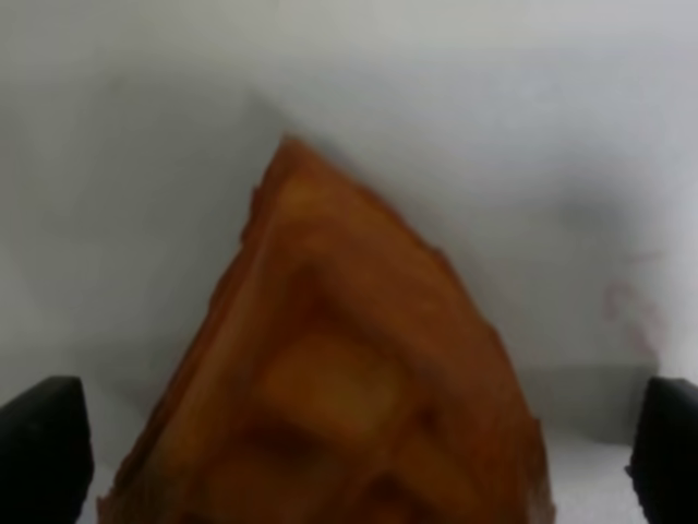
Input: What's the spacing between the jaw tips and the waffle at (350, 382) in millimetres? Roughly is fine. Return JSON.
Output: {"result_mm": 32}
